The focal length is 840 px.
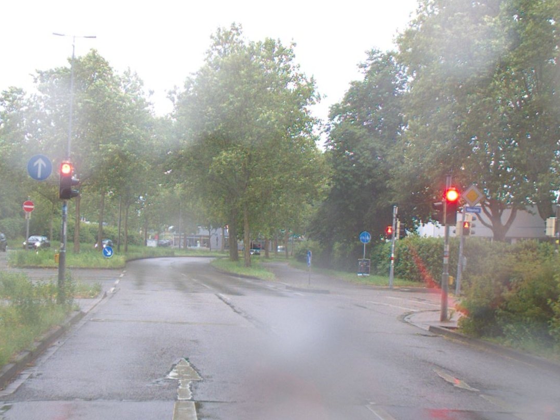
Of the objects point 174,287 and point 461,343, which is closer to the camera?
point 461,343

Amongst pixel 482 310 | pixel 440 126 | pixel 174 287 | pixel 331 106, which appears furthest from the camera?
pixel 331 106

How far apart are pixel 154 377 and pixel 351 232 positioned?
4830 centimetres

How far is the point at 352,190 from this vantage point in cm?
5586

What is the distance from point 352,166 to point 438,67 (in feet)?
59.3

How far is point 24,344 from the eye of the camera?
10.4 m

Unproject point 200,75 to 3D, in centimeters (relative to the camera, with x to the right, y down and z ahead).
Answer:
(-484, -781, 5095)

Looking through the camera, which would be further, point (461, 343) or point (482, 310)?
point (482, 310)

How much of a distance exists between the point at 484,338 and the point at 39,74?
44690 mm

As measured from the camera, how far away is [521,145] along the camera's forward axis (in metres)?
52.3

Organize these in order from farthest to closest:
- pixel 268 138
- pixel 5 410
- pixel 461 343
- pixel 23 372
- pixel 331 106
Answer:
pixel 331 106
pixel 268 138
pixel 461 343
pixel 23 372
pixel 5 410

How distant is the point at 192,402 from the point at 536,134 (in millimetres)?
39497

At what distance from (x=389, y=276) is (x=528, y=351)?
33482mm

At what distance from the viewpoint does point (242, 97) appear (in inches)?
2076

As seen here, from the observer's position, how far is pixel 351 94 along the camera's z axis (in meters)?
61.4

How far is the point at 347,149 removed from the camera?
190 ft

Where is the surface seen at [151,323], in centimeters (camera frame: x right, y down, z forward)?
(-243, 206, 1565)

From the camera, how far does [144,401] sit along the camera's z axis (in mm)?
8057

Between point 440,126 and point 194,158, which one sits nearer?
point 440,126

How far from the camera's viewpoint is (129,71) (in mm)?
68378

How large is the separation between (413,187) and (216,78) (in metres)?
14.1

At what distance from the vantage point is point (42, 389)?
8333 mm

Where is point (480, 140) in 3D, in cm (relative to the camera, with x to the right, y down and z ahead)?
(1029, -342, 4423)
